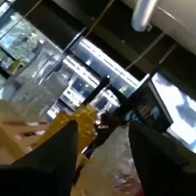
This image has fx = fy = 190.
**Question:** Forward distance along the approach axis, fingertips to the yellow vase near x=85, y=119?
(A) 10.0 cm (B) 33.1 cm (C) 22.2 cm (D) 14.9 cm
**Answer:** D

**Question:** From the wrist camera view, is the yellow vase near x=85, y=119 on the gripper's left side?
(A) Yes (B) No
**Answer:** A

